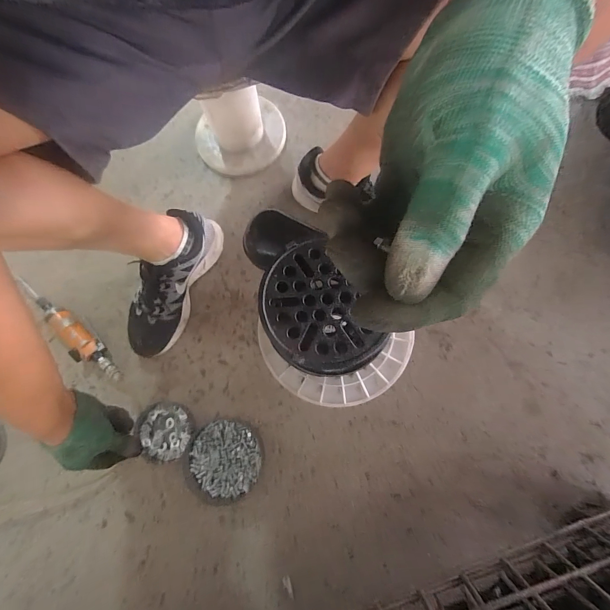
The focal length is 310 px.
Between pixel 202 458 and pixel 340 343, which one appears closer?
pixel 340 343

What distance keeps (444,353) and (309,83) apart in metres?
0.499

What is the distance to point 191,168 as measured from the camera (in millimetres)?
698

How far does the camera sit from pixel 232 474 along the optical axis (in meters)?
0.554

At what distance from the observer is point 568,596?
13.77 inches

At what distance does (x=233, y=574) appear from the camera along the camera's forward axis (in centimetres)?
52.3

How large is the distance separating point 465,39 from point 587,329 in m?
0.690

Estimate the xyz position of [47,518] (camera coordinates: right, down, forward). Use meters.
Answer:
(-0.460, 0.380, 0.558)

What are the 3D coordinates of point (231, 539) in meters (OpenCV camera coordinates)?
(-0.127, 0.403, 0.537)

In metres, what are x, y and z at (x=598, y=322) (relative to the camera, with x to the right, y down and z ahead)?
(0.547, 0.032, 0.583)

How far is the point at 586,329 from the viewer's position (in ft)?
1.954

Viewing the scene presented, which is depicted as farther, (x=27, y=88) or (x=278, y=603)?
(x=278, y=603)

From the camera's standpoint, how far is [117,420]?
45.7cm

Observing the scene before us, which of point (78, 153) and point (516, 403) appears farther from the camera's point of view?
point (516, 403)

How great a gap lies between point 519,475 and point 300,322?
519 mm

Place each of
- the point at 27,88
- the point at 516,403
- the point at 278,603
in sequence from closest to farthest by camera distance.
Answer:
the point at 27,88 < the point at 278,603 < the point at 516,403

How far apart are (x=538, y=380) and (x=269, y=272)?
0.546 meters

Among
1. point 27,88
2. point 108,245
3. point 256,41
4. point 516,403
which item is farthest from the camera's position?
point 516,403

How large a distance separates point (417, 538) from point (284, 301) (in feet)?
1.610

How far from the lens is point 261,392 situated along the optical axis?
0.593m

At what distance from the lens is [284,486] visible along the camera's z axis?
0.554 meters

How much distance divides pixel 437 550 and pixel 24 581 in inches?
27.57

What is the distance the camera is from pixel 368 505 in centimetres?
54.3
